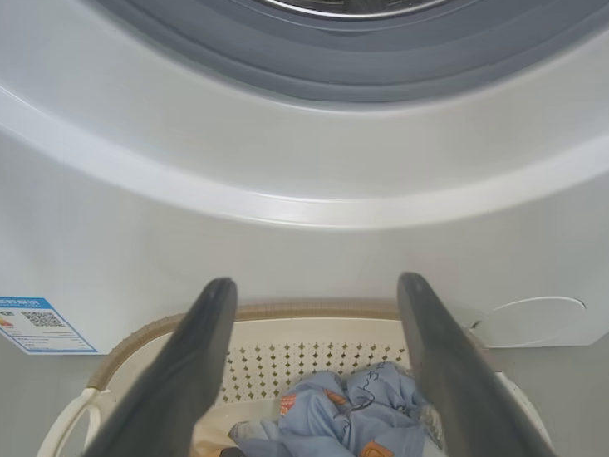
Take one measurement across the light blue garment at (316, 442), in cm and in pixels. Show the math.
True size ≈ 15.9 cm
Edges: (237, 442), (425, 442)
Size in pixels = 425 - 237 = 188 px
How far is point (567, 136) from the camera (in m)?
0.23
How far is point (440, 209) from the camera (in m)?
0.25
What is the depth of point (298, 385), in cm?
35.4
